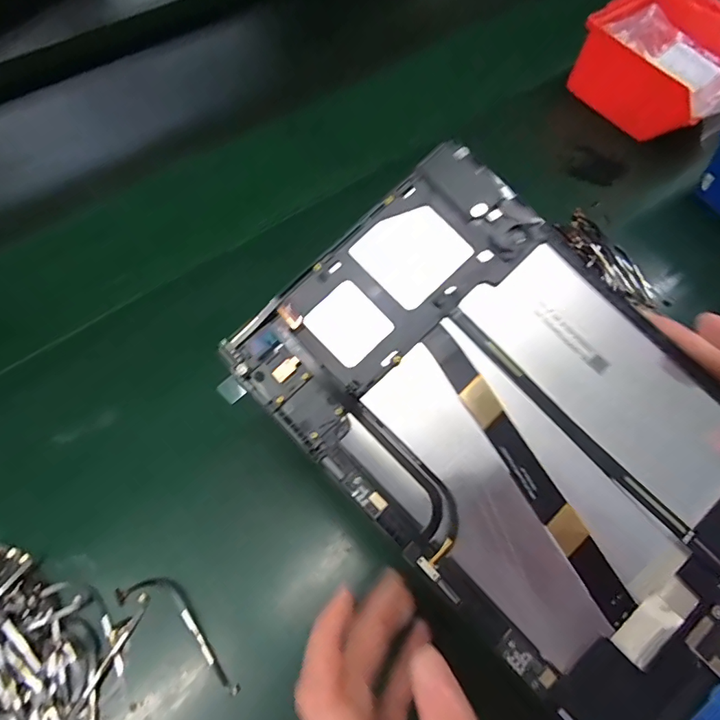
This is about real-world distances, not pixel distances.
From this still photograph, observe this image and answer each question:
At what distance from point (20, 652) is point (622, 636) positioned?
0.981 ft

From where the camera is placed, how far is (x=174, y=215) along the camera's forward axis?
485 millimetres

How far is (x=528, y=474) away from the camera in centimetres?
20.3

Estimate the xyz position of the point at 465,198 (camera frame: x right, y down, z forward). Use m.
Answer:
(0.051, -0.078, 0.225)

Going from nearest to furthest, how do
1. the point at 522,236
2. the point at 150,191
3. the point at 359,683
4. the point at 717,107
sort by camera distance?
the point at 359,683
the point at 522,236
the point at 717,107
the point at 150,191

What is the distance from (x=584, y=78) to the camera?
43.7 cm

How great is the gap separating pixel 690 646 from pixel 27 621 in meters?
0.327

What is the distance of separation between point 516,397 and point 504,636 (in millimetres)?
98

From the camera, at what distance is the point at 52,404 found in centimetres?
41.0

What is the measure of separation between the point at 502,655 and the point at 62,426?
1.277 ft

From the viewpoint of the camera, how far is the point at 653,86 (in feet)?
1.297

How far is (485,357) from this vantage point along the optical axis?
0.213 m

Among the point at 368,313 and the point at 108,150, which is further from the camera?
the point at 108,150

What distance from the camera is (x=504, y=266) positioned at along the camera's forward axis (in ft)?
0.716

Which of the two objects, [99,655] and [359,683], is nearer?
[359,683]

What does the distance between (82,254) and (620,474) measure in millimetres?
483

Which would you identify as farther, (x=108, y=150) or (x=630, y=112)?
(x=108, y=150)

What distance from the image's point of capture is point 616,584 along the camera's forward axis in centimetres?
19.4

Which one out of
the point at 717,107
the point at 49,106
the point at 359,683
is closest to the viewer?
the point at 359,683

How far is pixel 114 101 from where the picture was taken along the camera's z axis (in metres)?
0.820

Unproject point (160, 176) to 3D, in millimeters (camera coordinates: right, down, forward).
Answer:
(-200, -183, 473)

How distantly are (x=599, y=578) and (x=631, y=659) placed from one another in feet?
0.105

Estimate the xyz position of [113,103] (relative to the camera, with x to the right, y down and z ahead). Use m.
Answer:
(-0.426, -0.442, 0.818)
